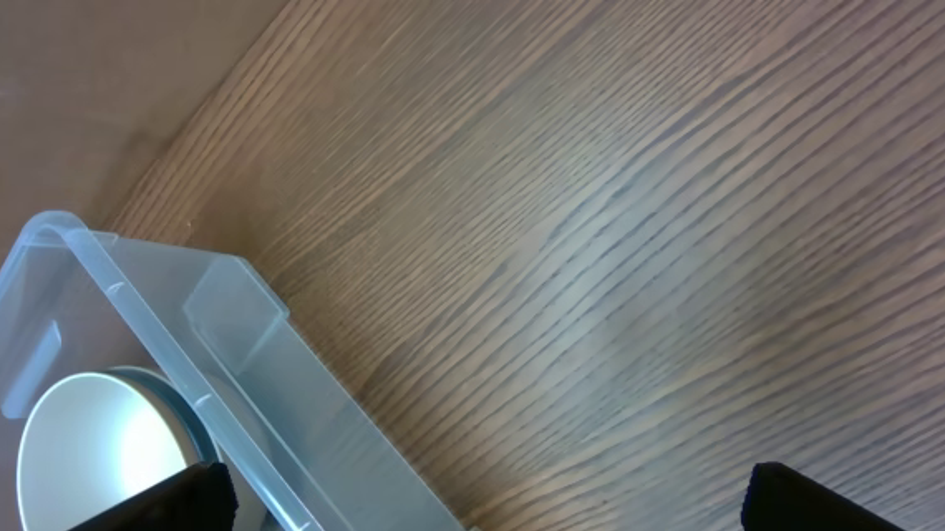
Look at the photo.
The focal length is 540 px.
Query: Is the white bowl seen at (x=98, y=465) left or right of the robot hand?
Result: Left
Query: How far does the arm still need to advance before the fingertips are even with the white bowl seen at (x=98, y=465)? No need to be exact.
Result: 23 centimetres
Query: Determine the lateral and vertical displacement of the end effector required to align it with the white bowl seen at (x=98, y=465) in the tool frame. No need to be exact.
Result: Left by 29 centimetres, down by 21 centimetres
